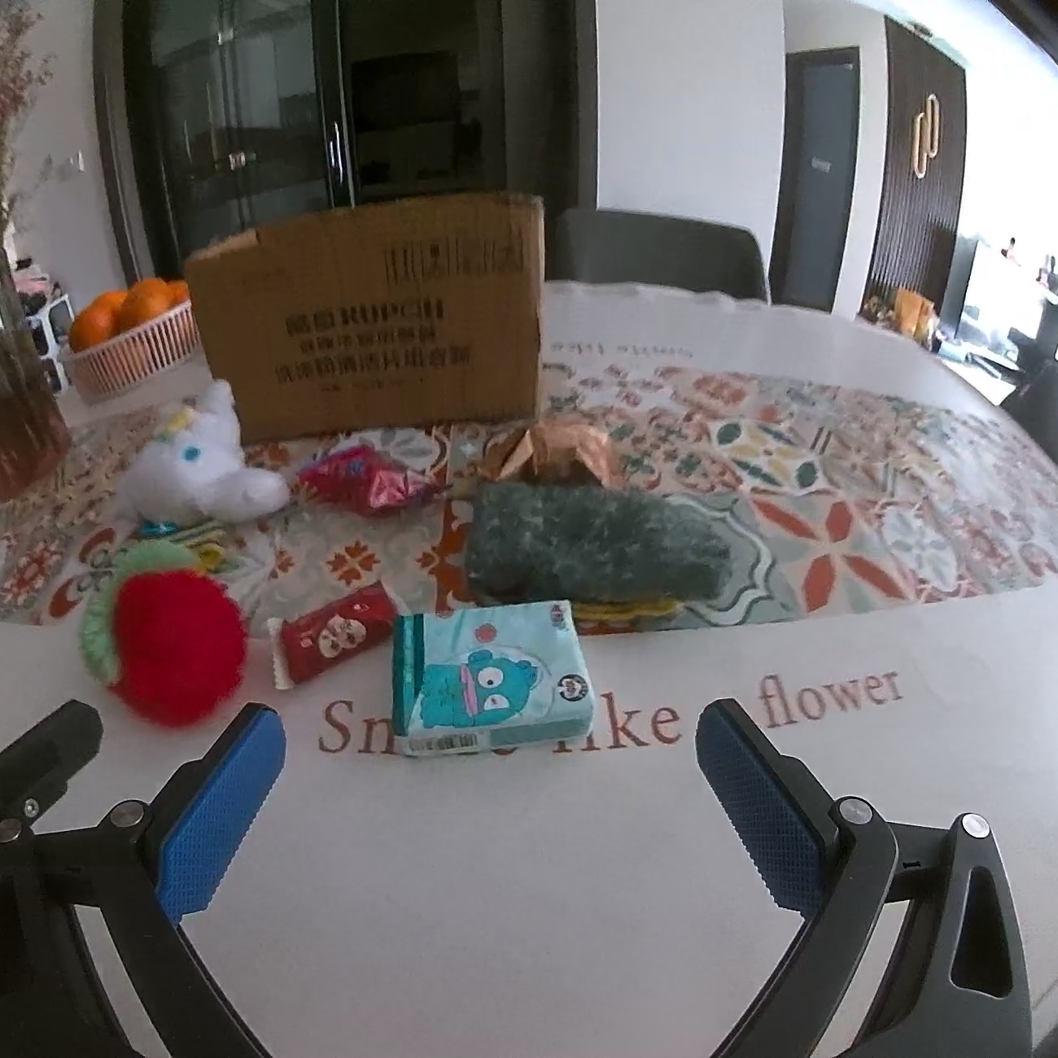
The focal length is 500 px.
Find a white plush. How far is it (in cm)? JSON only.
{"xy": [194, 475], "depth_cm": 25.0}
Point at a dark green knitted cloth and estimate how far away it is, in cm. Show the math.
Pixel: (537, 541)
Endpoints: (468, 541), (727, 545)
Apparent size = √((727 - 468)² + (545 - 541)²) = 259 px
Real size ≈ 12.0 cm
Depth = focal length × real size / apparent size = 500 × 12.0 / 259 = 23.2 cm
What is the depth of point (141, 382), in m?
0.48
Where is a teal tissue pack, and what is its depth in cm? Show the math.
Pixel: (491, 677)
Endpoints: (392, 689), (586, 669)
Apparent size = √((586 - 392)² + (689 - 669)²) = 195 px
Real size ≈ 7.0 cm
Depth = focal length × real size / apparent size = 500 × 7.0 / 195 = 17.9 cm
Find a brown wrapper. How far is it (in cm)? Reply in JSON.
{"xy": [551, 453], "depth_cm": 26.9}
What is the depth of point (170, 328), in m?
0.47
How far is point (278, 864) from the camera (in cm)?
15.1
